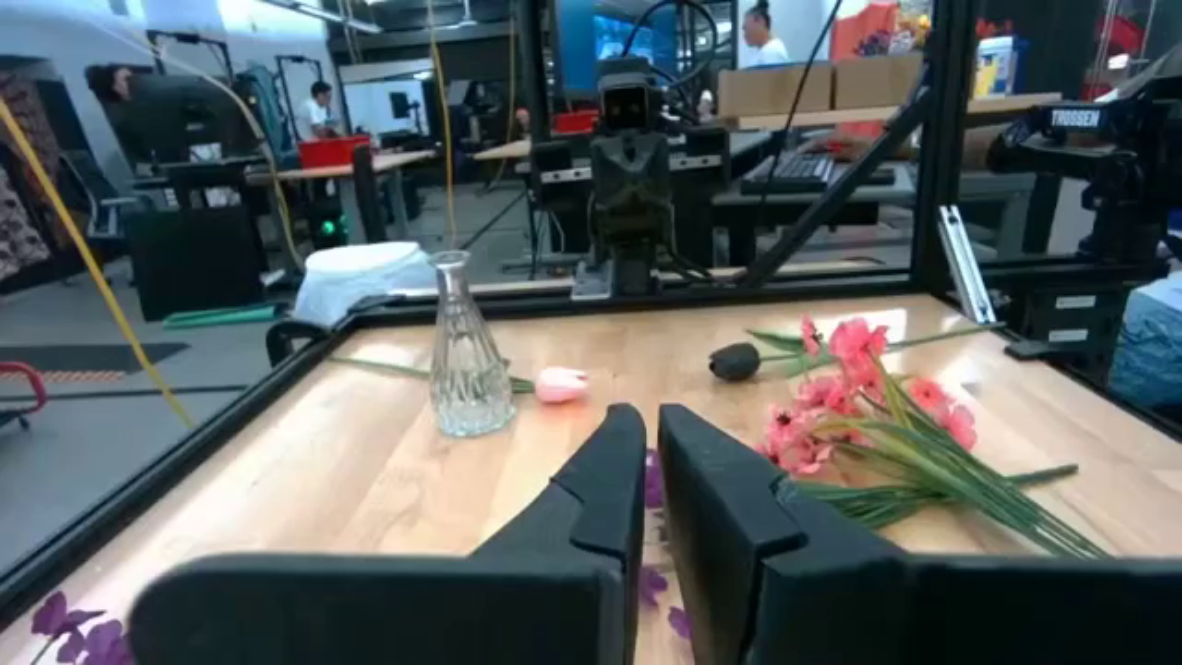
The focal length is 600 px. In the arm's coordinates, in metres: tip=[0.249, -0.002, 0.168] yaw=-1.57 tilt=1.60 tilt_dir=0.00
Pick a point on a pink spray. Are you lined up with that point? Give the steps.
Pink spray: pixel (850, 399)
Going straight down, the gripper lands: below the picture
Error right in the picture ~ 0.157 m
Error up in the picture ~ 0.293 m
Picture right, in the arm's axes = (cos(yaw), sin(yaw)) = (cos(-1.57), sin(-1.57)) = (0.001, -1.000)
Picture up, in the arm's axes = (-sin(yaw), cos(yaw)) = (1.000, 0.001)
Move = error right * picture right + error up * picture up = 0.157 * (0.001, -1.000) + 0.293 * (1.000, 0.001) = (0.293, -0.157) m
Goal = tip + move = (0.249, -0.002) + (0.293, -0.157) = (0.542, -0.159) m
Length of the move = sqrt(0.293**2 + (-0.157)**2) = 0.332 m
Lined up (within 0.02 m)? 0.332 >= 0.02, so no
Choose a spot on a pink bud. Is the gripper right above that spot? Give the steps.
Pink bud: pixel (562, 385)
Going straight down, the gripper lands: below the picture
Error right in the picture ~ -0.056 m
Error up in the picture ~ 0.386 m
Picture right, in the arm's axes = (cos(yaw), sin(yaw)) = (cos(-1.57), sin(-1.57)) = (0.001, -1.000)
Picture up, in the arm's axes = (-sin(yaw), cos(yaw)) = (1.000, 0.001)
Move = error right * picture right + error up * picture up = -0.056 * (0.001, -1.000) + 0.386 * (1.000, 0.001) = (0.386, 0.056) m
Goal = tip + move = (0.249, -0.002) + (0.386, 0.056) = (0.635, 0.054) m
Length of the move = sqrt(0.386**2 + 0.056**2) = 0.390 m
Lined up (within 0.02 m)? 0.390 >= 0.02, so no
